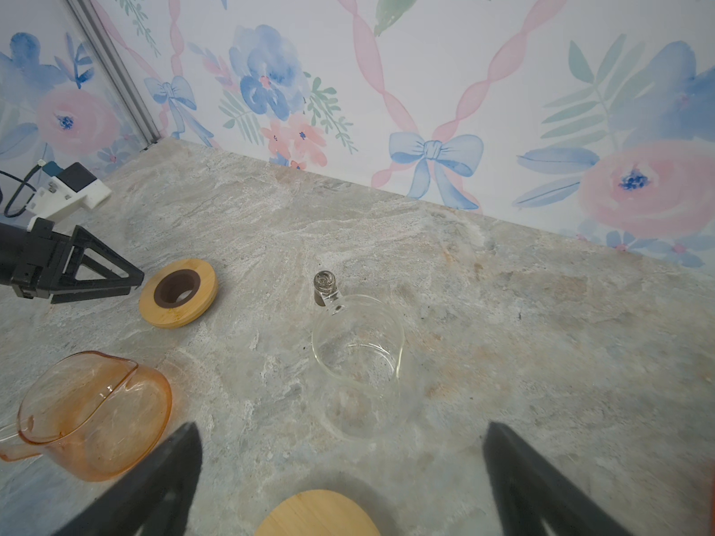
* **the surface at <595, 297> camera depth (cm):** 39.0
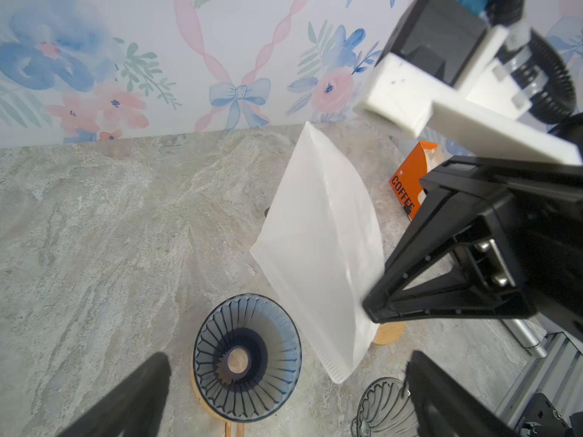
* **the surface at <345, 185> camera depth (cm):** 14.2
